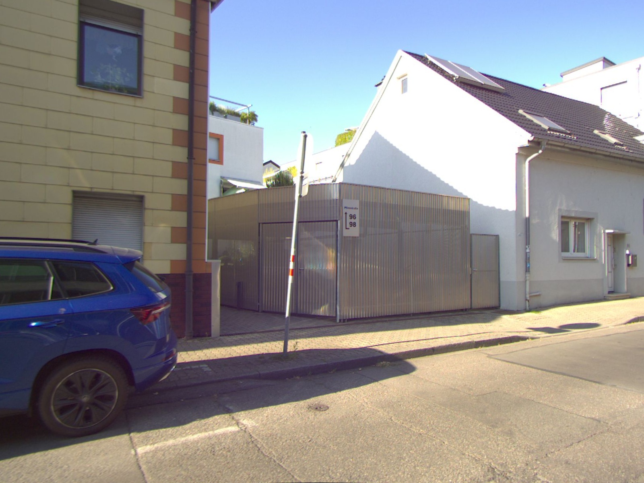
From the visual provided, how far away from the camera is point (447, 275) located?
10521mm

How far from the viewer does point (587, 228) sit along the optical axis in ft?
43.6

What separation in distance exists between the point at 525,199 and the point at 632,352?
5.52 meters

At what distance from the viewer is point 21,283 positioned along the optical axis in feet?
10.7

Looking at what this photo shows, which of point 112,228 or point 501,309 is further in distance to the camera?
point 501,309

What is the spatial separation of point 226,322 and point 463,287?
637cm

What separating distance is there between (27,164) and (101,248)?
1.55 meters

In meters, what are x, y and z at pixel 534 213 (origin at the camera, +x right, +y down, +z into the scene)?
(6.29, -0.79, 11.77)

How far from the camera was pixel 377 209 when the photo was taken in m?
9.30

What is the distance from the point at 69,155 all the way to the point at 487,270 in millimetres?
10502

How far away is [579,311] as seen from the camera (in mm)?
11027

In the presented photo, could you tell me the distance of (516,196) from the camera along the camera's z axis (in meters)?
11.4

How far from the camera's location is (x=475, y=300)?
11.1 m

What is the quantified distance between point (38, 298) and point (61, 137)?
3.66 m

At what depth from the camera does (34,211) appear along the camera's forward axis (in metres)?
5.82

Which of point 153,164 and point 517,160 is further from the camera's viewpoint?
point 517,160

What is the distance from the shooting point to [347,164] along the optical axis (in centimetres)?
1737

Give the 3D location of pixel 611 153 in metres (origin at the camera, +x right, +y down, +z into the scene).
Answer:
(9.49, -2.78, 13.11)

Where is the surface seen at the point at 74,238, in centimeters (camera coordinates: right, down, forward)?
(-394, -5, 627)

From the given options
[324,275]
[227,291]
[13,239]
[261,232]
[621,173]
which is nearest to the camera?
[13,239]

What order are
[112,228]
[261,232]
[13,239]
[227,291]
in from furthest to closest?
1. [227,291]
2. [261,232]
3. [112,228]
4. [13,239]

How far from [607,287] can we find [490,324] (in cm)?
724
